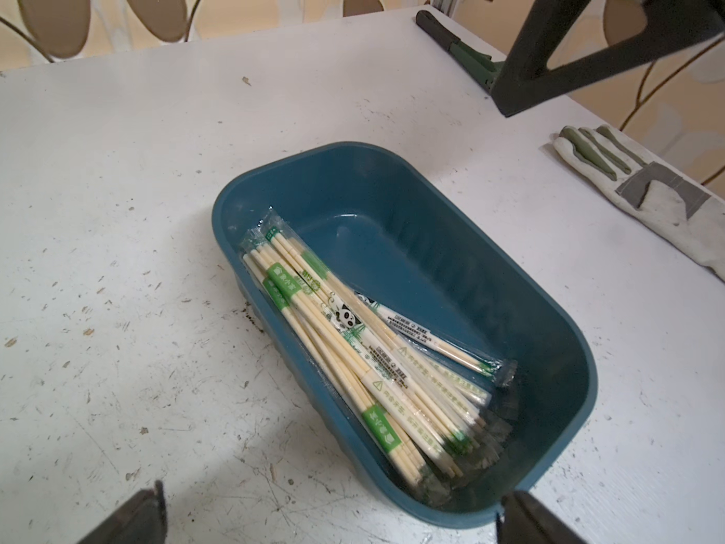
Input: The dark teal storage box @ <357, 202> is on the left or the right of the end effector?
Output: Right, I think.
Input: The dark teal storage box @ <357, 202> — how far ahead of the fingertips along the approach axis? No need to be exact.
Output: 28 centimeters ahead.
